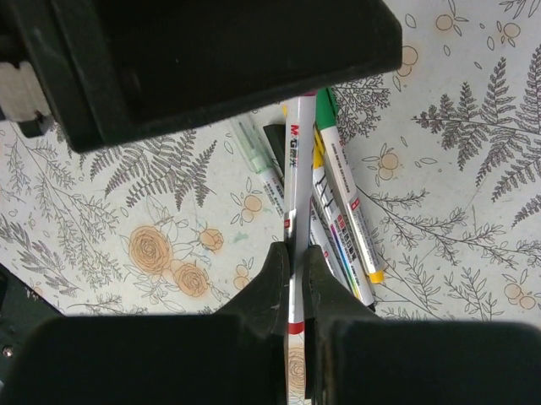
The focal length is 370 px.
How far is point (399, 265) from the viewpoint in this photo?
0.735 ft

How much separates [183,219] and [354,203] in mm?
129

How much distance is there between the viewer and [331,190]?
0.227 m

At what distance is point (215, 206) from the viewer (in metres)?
0.264

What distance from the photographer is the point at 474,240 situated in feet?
0.672

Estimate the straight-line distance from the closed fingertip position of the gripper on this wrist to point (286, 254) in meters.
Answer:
0.023

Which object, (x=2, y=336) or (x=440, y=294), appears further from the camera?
(x=2, y=336)

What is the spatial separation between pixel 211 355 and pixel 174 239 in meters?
0.259

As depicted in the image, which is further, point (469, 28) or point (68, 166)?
point (68, 166)

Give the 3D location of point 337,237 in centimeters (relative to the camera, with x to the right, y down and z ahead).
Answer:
(4.3, 2.2, 22.9)

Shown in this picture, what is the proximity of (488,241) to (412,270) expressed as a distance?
1.84 inches

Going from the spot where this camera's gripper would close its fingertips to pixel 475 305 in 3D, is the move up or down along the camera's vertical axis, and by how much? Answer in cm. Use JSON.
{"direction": "down", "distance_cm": 4.3}

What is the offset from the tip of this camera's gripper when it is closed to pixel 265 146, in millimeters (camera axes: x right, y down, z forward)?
(-15, -57, 92)

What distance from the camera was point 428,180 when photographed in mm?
208

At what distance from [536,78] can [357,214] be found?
11.9 cm

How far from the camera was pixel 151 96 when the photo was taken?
0.250 feet

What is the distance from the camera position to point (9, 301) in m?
0.366

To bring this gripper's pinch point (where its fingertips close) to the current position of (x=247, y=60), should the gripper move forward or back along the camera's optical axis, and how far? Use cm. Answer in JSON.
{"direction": "back", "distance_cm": 6.6}

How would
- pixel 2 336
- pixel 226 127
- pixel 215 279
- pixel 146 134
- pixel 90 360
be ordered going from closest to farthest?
pixel 90 360
pixel 146 134
pixel 226 127
pixel 215 279
pixel 2 336

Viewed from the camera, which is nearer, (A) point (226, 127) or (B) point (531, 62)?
(B) point (531, 62)

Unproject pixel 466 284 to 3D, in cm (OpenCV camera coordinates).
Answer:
(11.9, 5.0, 21.1)

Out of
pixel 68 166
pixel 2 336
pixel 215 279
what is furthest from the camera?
pixel 2 336

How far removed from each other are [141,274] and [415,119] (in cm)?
23.5

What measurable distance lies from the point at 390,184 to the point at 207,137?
0.127 m

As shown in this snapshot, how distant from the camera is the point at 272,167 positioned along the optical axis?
238 millimetres

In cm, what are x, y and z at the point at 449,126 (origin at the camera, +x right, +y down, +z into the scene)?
(10.1, -4.3, 19.9)

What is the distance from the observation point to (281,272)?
0.353ft
